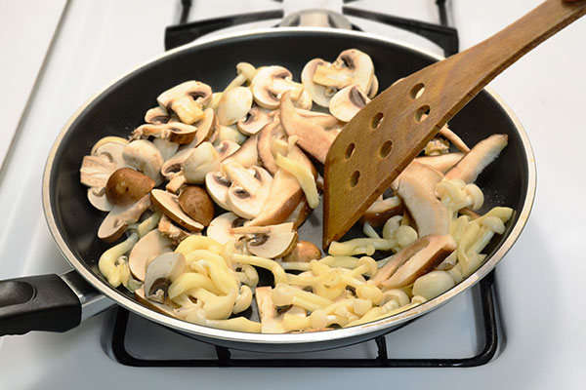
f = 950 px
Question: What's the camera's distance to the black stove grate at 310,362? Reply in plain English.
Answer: 52.1cm or so.

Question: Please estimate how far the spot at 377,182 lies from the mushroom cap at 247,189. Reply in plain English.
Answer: That's roughly 9.1cm.

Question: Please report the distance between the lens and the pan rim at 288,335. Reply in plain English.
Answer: 47.5cm, roughly.

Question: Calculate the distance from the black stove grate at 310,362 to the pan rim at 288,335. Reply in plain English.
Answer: Close to 5.3cm.

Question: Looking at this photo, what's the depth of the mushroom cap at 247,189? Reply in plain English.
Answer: 58.9cm.

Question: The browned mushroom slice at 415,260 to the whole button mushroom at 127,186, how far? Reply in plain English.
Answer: Estimated: 18.3cm.

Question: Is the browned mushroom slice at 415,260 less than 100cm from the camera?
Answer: yes

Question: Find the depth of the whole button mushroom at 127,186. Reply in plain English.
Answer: Maybe 58.1cm.

